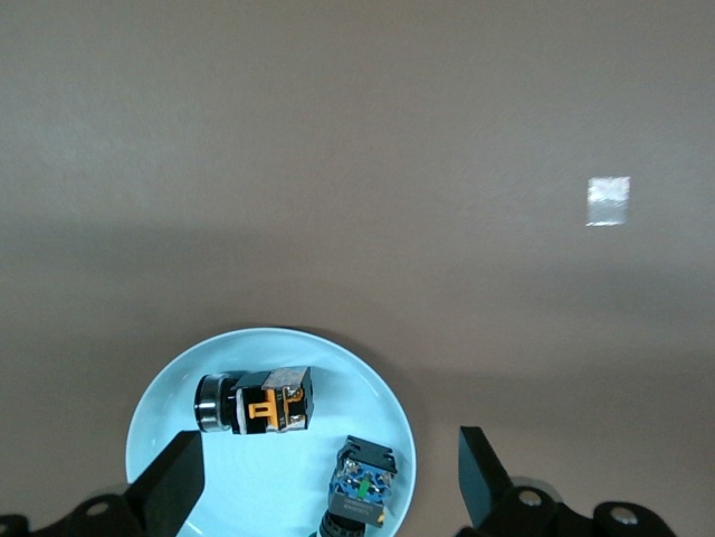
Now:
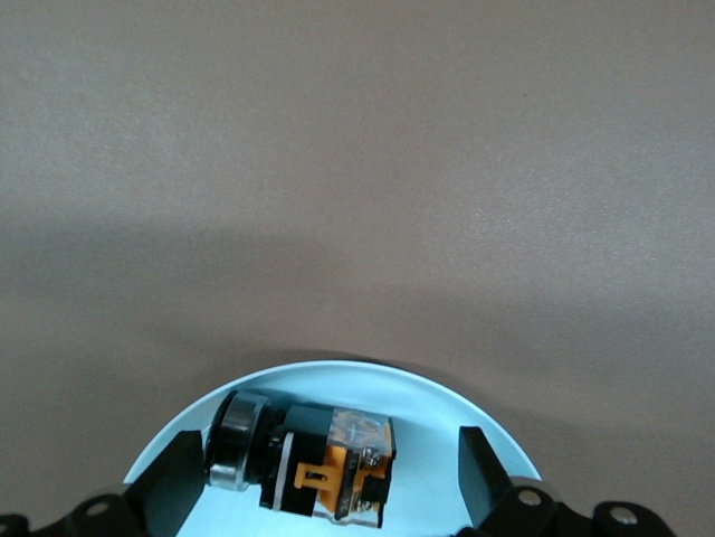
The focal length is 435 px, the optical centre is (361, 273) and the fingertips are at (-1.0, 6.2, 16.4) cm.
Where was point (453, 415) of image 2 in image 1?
[346, 362]
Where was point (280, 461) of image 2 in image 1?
[237, 405]
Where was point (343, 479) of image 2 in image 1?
[277, 407]
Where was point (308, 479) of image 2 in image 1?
[257, 412]
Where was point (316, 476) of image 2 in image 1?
[261, 409]
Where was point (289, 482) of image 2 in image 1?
[247, 416]
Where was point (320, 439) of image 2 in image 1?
[257, 387]
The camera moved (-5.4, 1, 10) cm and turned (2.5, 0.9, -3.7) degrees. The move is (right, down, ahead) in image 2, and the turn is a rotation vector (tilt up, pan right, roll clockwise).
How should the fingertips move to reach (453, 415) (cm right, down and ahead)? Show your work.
Same point in image 1: (346, 362)
Lens distortion: small
Without the rotation = (346, 362) rotated by (-2.5, -0.9, 3.7) degrees = (333, 381)
Disparity in x = 333 − 453 = -120 px
Pixels from centre = 333 − 361 = -28 px
Depth = (focal length × move right − pixels from centre × move ahead) ÷ disparity = (435 × (-5.4) − (-28) × 10) ÷ (-120) = (-2349 − (-280)) ÷ (-120) = -2069 ÷ (-120) = 17.2 cm
Right of the camera = (x − centre x) × depth ÷ focal length = (453 − 361) × 17.2 ÷ 435 = 3.6 cm
Down from the camera = (y − centre y) × depth ÷ focal length = (415 − 273) × 17.2 ÷ 435 = 5.6 cm
Offset = (right, down, depth) − fingertips = (3.6, 5.6, 17.2) − (-1.0, 6.2, 16.4) = (4.6, -0.6, 0.8) cm
Between the fingers? maybe
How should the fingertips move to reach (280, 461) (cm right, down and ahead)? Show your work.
Same point in image 1: (237, 405)
Lens distortion: small
Without the rotation = (237, 405) rotated by (-2.5, -0.9, 3.7) degrees = (219, 418)
Disparity in x = 219 − 280 = -61 px
Pixels from centre = 219 − 361 = -142 px
Depth = (focal length × move right − pixels from centre × move ahead) ÷ disparity = (435 × (-5.4) − (-142) × 10) ÷ (-61) = (-2349 − (-1420)) ÷ (-61) = -929 ÷ (-61) = 15.2 cm
Right of the camera = (x − centre x) × depth ÷ focal length = (280 − 361) × 15.2 ÷ 435 = -2.8 cm
Down from the camera = (y − centre y) × depth ÷ focal length = (461 − 273) × 15.2 ÷ 435 = 6.6 cm
Offset = (right, down, depth) − fingertips = (-2.8, 6.6, 15.2) − (-1.0, 6.2, 16.4) = (-1.8, 0.4, -1.2) cm
Between the fingers? yes
